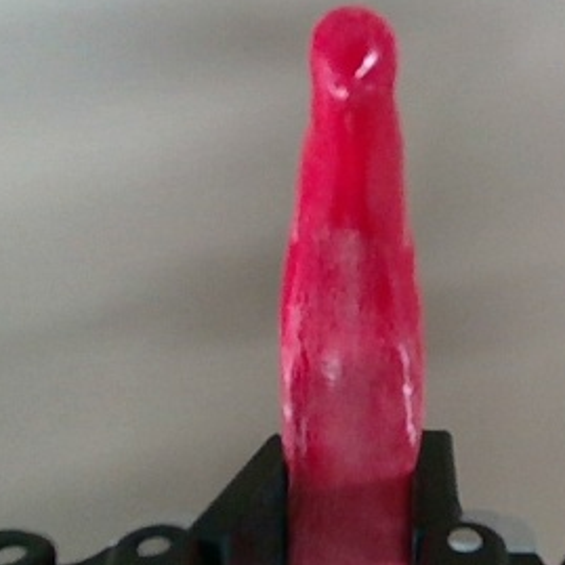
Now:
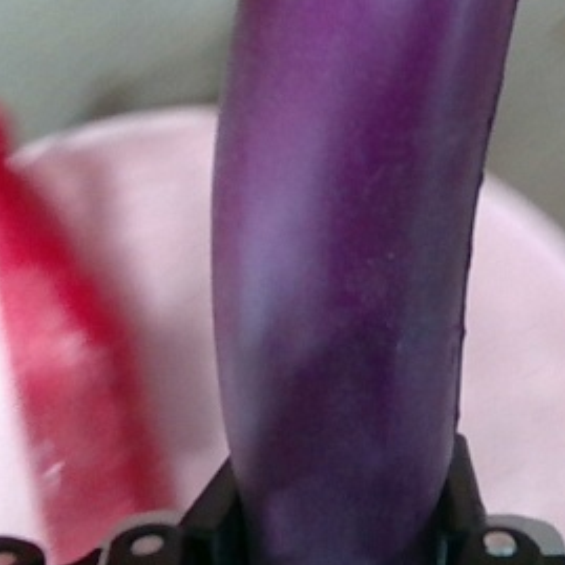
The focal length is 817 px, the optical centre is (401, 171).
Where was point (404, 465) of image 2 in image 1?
moved
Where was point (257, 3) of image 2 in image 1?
moved
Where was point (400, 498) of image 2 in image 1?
moved
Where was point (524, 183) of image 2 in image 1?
out of view
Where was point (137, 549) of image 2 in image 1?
on the gripper
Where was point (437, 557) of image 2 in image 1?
on the gripper
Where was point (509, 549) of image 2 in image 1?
on the gripper
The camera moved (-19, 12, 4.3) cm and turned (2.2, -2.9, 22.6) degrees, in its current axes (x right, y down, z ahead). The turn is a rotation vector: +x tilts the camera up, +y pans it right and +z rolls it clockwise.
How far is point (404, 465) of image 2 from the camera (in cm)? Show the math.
Same point in image 1: it moved, so can't triangulate
Estimated depth ≈ 11.0 cm
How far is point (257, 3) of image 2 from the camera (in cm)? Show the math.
Same point in image 1: it moved, so can't triangulate
Estimated depth ≈ 9.1 cm
